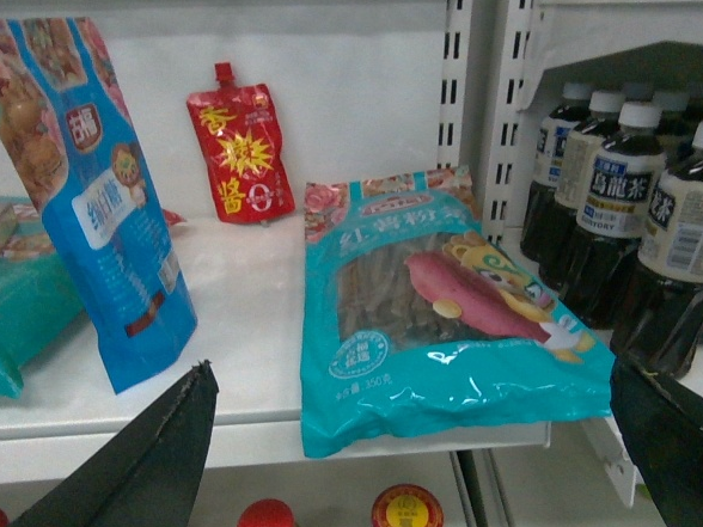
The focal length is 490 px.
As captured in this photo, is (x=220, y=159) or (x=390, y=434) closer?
(x=390, y=434)

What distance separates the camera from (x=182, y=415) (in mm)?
82

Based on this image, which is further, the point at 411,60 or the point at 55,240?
the point at 411,60

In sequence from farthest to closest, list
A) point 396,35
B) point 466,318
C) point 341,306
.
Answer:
point 396,35 > point 341,306 > point 466,318

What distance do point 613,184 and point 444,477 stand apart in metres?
0.400

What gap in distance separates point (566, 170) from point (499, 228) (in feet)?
0.547

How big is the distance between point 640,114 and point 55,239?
0.428m

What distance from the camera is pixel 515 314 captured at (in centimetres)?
32.7

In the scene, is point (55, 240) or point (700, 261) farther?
point (700, 261)

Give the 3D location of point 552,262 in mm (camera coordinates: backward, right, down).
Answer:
(-530, 226, -1)

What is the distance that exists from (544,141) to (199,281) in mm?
400

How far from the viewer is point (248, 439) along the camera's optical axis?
0.300 m

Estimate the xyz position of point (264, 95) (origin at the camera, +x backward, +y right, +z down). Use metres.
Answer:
(-0.533, -0.095, -0.185)

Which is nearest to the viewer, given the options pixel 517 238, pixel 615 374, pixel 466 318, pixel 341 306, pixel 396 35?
pixel 615 374

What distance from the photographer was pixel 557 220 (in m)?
0.517

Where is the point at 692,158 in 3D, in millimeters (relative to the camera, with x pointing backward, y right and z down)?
(-334, 244, -75)

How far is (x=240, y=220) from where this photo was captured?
57.2cm

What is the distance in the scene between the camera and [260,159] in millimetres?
556

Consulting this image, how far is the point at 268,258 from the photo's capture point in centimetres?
49.9

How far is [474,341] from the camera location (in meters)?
0.301

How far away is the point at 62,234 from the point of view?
0.271 m

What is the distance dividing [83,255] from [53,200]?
3.5 cm

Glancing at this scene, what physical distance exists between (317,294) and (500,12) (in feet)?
1.249
